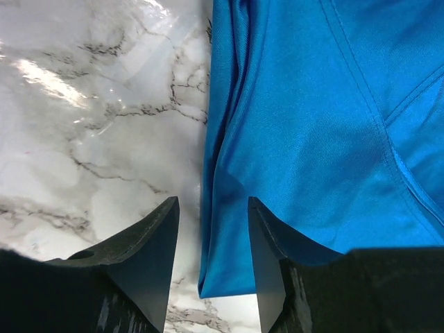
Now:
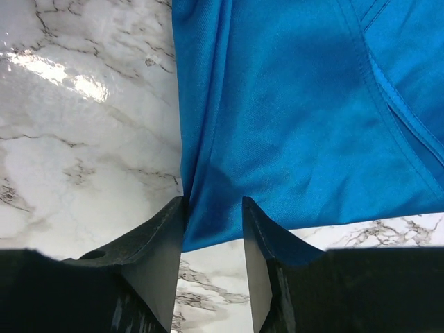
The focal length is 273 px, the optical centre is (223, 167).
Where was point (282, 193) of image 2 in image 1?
hidden
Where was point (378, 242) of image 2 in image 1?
hidden
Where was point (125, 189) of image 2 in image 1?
[187, 236]
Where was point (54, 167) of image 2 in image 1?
[133, 208]
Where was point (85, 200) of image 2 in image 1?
hidden
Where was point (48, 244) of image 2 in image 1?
hidden
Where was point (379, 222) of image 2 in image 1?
hidden
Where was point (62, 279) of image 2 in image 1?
on the gripper
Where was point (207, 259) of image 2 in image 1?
[235, 309]
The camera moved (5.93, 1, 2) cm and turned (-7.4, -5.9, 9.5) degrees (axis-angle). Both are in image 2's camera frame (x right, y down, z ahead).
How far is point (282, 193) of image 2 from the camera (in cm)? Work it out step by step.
Match in image 1: hidden, so can't triangulate
Depth ≈ 18.2 cm
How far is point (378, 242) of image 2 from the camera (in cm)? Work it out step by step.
Match in image 1: hidden, so can't triangulate
Depth ≈ 22.7 cm
